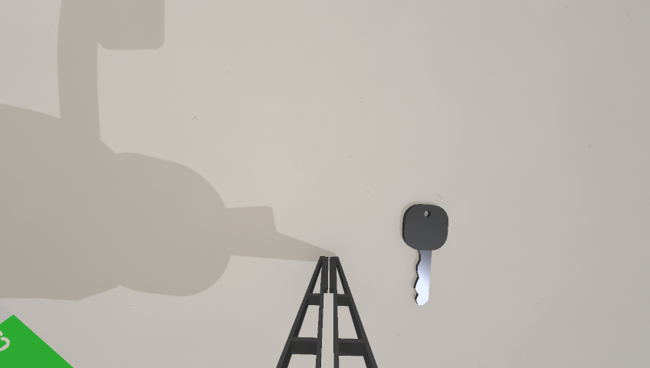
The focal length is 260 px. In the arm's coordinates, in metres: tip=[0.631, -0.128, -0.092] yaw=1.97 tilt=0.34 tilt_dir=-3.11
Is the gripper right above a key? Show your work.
Key: at (424, 241)
Where the gripper would land: (328, 258)
Offset right in the image ≈ 0.054 m
Offset up in the image ≈ 0.011 m
Image right, in the arm's axes = (cos(yaw), sin(yaw)) = (cos(1.97), sin(1.97)) = (-0.389, 0.921)
Image up, in the arm's axes = (-sin(yaw), cos(yaw)) = (-0.921, -0.389)
Move = offset right * image right + offset up * image up = 0.054 * (-0.389, 0.921) + 0.011 * (-0.921, -0.389) = (-0.031, 0.045) m
Goal = tip + move = (0.631, -0.128) + (-0.031, 0.045) = (0.600, -0.083) m
Length of the move = sqrt((-0.031)^2 + 0.045^2) = 0.055 m
Lined up (within 0.02 m)? 0.055 >= 0.02, so no
